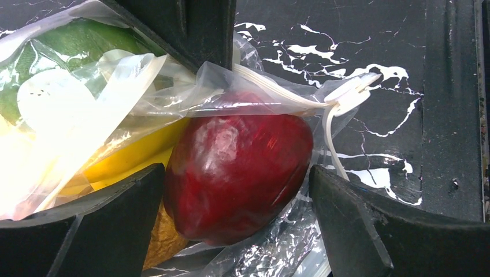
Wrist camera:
### Starting from the centre of the picture, which direction leads toward the yellow banana, right or left?
left

### Tap the dark red fruit at (x=236, y=173) on its left side, camera view. Does the dark red fruit at (x=236, y=173) end up closer or farther, relative to the yellow banana?
farther

